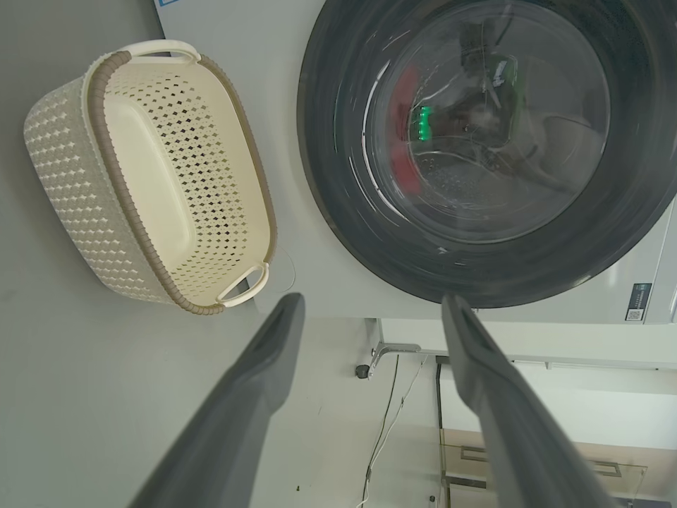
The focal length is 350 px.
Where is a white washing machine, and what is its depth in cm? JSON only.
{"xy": [524, 150], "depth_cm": 40.2}
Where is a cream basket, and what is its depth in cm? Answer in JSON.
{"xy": [139, 140], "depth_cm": 39.5}
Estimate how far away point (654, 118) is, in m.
0.33
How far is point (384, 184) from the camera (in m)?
0.45
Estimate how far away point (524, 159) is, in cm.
40.7
